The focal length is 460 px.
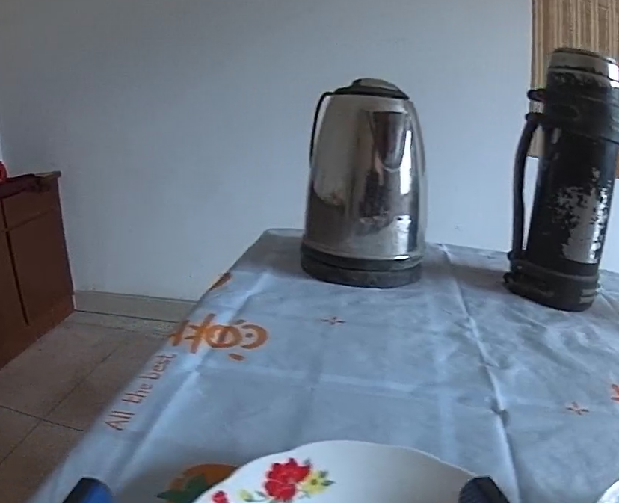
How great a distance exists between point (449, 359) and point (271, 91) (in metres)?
1.648

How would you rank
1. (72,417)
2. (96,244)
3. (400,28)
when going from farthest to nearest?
(96,244) → (400,28) → (72,417)

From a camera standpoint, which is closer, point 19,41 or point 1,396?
point 1,396

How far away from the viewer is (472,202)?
1797 millimetres

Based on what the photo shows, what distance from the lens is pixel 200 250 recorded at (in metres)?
2.100

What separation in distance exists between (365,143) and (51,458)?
1.400m

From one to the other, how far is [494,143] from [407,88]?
40.4cm

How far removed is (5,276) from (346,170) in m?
1.889

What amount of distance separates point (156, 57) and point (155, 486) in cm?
201.0

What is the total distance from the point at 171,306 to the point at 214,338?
1.894m

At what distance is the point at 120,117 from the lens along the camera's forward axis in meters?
1.973

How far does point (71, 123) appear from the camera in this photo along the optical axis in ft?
6.633

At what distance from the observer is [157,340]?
202.5cm

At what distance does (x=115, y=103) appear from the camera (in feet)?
6.408

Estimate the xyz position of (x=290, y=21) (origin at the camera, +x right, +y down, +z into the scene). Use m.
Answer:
(-0.062, -0.960, 1.717)

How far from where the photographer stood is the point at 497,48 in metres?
1.595

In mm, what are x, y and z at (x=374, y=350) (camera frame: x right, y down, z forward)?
(59, 88, 399)

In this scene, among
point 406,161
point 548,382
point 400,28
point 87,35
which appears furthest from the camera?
point 87,35

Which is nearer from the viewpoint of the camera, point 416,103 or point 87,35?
point 416,103

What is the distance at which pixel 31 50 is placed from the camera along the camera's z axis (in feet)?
6.358

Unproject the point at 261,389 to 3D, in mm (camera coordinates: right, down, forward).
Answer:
(-37, 104, 334)

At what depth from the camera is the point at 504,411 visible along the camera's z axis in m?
0.318

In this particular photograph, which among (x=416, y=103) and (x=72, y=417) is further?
(x=416, y=103)
